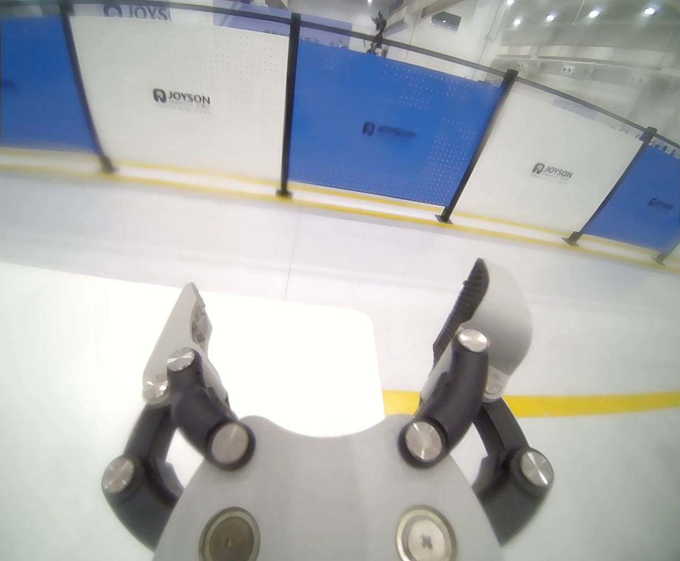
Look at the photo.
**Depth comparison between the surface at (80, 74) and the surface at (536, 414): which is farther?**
the surface at (80, 74)

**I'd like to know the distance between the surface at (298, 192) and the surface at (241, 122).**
0.64 m

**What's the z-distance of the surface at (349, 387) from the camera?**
0.38 m

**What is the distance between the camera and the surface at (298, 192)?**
2.14 m

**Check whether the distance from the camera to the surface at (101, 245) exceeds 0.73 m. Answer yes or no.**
yes

